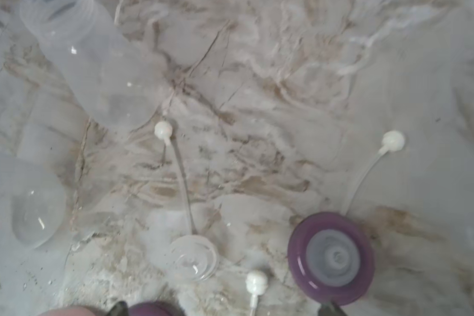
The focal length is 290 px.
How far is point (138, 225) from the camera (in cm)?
28.2
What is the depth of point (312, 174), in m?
0.279
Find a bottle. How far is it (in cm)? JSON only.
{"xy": [116, 85], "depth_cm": 26.5}
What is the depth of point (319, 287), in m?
0.221
